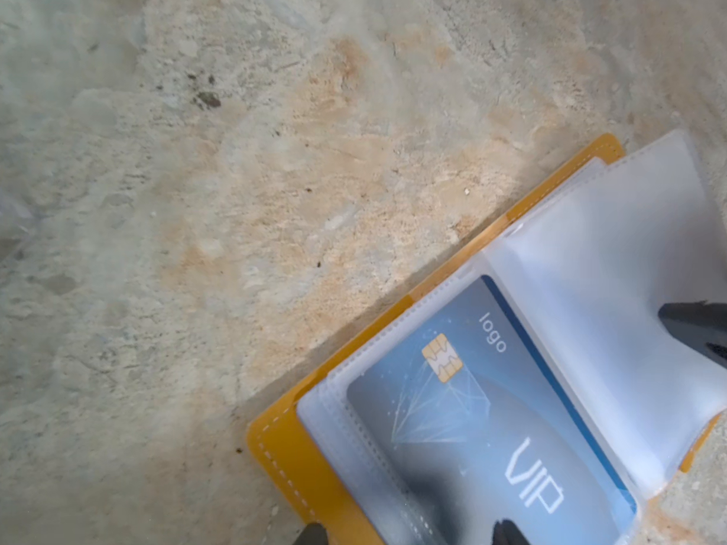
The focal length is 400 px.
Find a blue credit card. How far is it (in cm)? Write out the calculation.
Pixel: (461, 404)
Edges: (419, 506), (574, 406)
Size in pixels = √((574 − 419)² + (506 − 406)²) = 184 px
True size ≈ 5.6 cm
Distance = focal length × true size / size in pixels = 400 × 5.6 / 184 = 12.2 cm
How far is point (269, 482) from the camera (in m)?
0.10
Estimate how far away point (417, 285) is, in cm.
12.3
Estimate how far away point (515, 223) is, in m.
0.13
